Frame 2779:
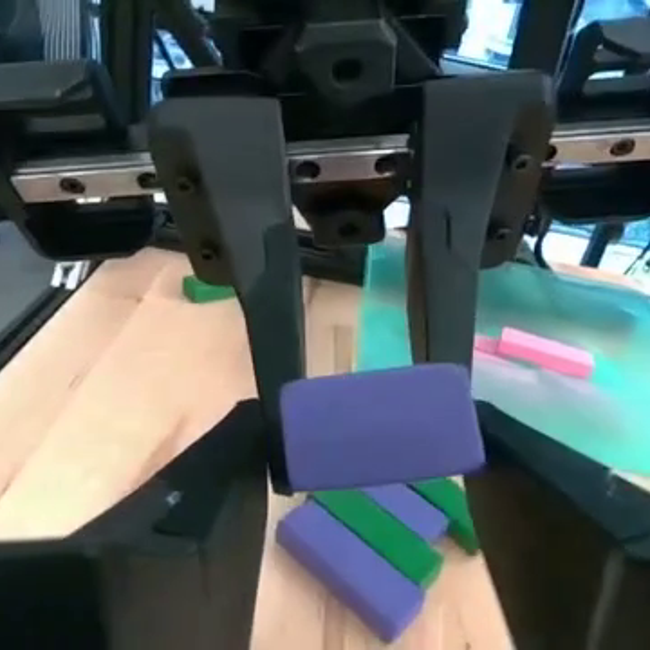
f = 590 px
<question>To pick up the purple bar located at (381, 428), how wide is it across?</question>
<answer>16 millimeters</answer>
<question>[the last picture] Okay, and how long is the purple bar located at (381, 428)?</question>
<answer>28 millimeters</answer>
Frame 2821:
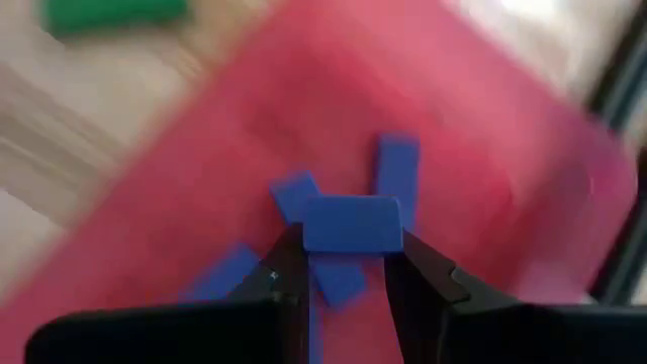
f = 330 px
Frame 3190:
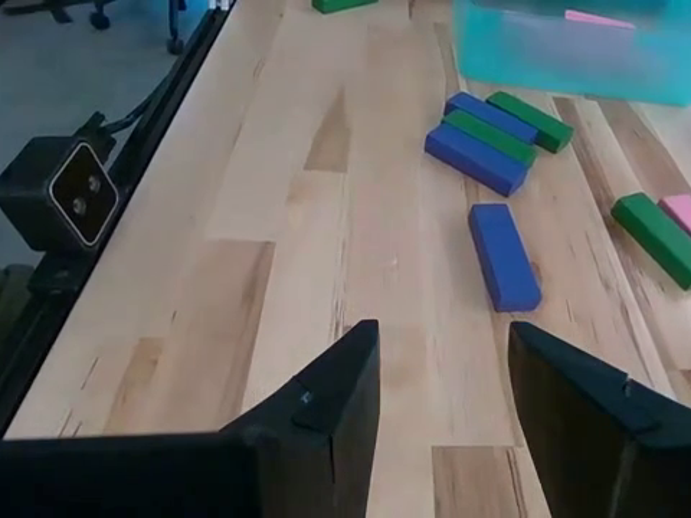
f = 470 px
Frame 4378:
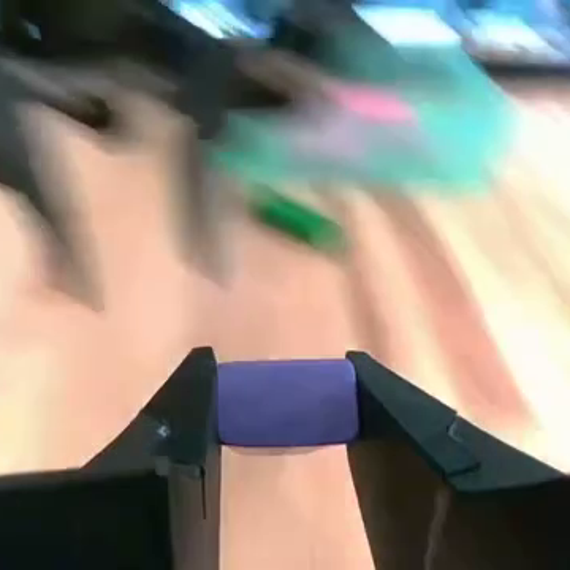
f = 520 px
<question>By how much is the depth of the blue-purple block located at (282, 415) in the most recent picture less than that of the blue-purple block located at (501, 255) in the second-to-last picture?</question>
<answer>199 millimeters</answer>
